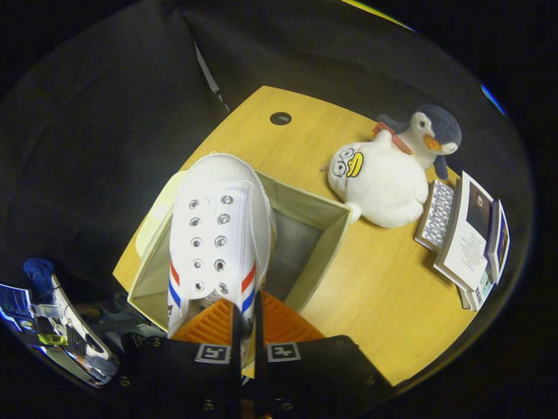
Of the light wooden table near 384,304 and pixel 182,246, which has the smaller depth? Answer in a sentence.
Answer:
That would be pixel 182,246.
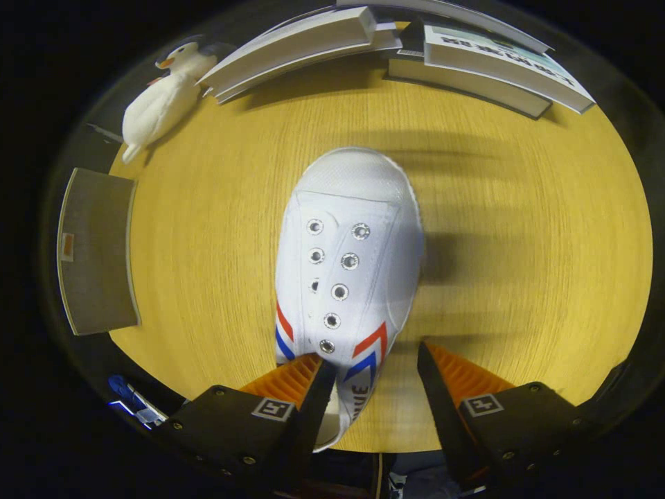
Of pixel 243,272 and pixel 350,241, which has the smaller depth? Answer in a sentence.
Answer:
That would be pixel 350,241.
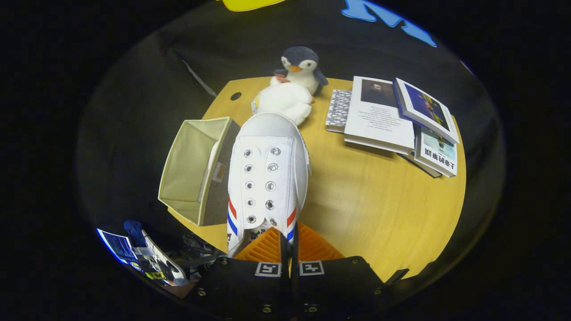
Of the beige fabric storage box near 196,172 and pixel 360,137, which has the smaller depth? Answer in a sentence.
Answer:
That would be pixel 360,137.
